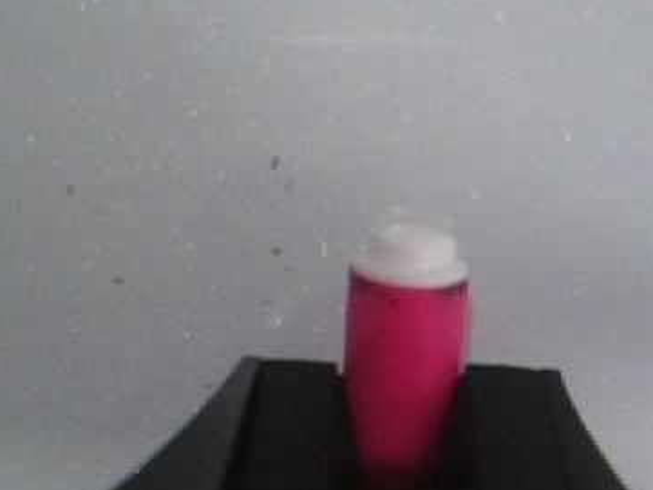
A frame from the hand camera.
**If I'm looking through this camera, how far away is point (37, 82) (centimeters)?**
12.5 centimeters

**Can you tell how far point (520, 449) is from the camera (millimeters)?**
95 millimeters

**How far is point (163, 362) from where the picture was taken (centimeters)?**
13.0 centimeters

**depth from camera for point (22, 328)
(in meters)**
0.131 meters

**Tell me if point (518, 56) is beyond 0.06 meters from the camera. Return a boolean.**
true

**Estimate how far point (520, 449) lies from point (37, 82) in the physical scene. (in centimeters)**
8.0 centimeters

